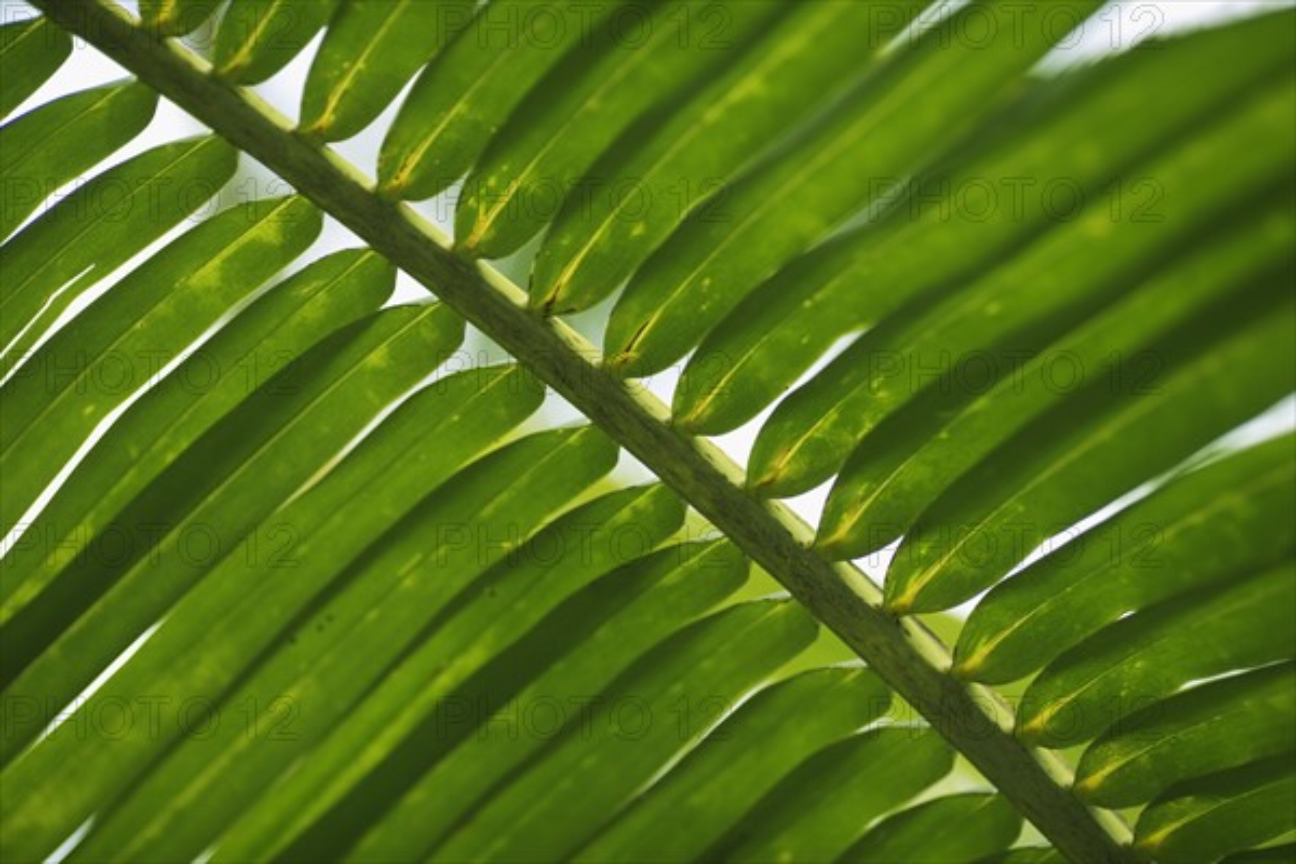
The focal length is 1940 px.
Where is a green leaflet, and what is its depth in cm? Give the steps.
Position in the image: (463, 651)
Endpoints: (173, 828), (657, 487)
Apparent size = √((657 - 173)² + (828 - 487)²) = 592 px
Actual size ≈ 23.0 cm
Depth = focal length · actual size / apparent size = 1940 · 23.0 / 592 = 75.4 cm
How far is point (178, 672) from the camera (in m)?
0.761
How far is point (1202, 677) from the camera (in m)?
0.670
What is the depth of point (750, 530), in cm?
71.6
